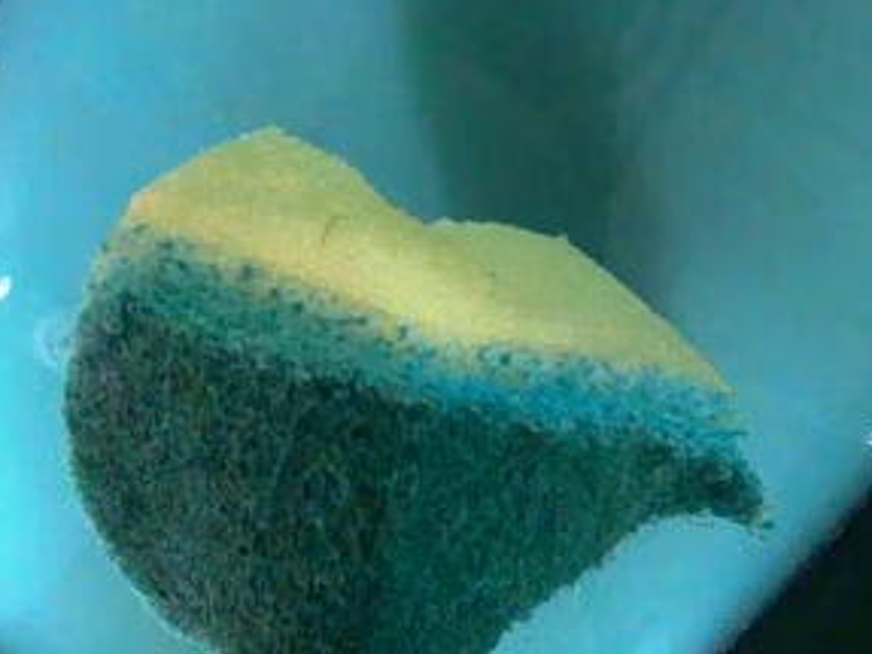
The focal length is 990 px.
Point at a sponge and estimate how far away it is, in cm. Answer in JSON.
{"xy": [387, 463], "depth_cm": 6.9}
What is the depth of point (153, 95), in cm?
16.4
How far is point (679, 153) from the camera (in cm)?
15.8
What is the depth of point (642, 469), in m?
0.074
